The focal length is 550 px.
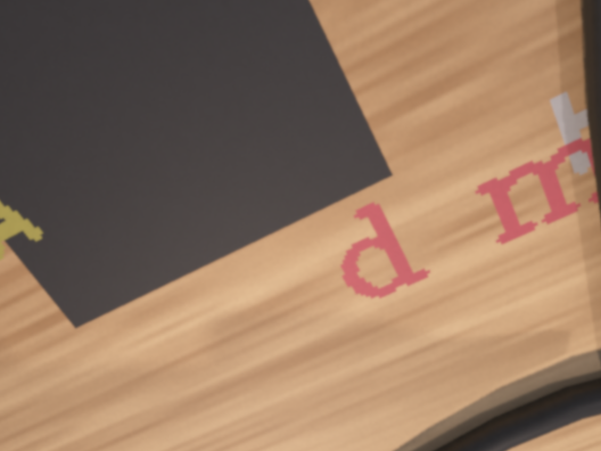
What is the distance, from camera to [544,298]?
9.4 cm

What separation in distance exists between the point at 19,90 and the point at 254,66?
34 mm

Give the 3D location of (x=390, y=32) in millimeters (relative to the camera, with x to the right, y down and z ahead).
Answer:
(12, -27, 76)

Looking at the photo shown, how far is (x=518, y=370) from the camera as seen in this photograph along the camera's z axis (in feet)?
0.327

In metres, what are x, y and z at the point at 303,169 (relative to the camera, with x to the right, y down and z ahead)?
(0.000, -0.009, 0.084)

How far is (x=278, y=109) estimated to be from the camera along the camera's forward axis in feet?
0.262

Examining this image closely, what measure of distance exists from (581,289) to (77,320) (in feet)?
0.280

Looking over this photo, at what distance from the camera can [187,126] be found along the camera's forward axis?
0.081 m

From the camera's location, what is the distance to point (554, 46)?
0.077m

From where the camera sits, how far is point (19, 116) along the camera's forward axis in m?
0.080

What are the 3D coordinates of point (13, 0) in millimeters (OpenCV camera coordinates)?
(-39, -30, 73)

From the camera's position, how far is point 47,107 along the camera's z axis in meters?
0.079

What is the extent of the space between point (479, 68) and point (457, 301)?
0.126 feet

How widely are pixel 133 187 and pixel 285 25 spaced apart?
0.109ft

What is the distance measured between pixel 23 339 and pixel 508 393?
87 millimetres

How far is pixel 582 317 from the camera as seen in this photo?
95 millimetres

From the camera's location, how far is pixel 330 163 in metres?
0.083

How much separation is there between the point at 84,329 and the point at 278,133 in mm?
48
